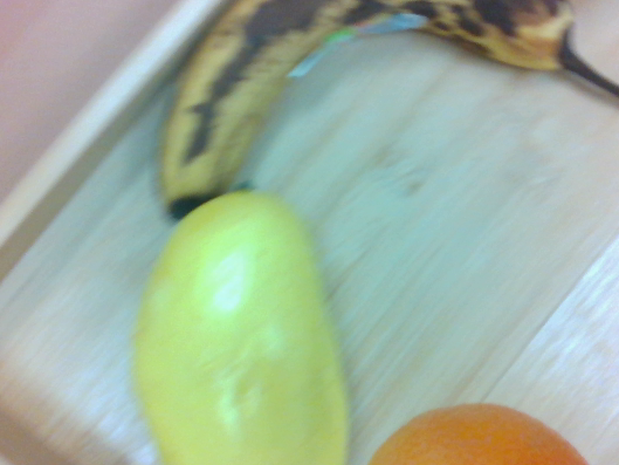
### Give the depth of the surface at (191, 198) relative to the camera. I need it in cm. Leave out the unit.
23.0

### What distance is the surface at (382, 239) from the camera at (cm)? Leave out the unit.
25.1

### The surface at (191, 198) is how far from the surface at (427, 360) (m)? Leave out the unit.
0.100

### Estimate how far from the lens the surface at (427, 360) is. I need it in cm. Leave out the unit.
25.1

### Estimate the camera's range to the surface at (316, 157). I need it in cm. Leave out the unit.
25.0

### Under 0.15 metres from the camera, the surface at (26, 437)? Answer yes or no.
No.

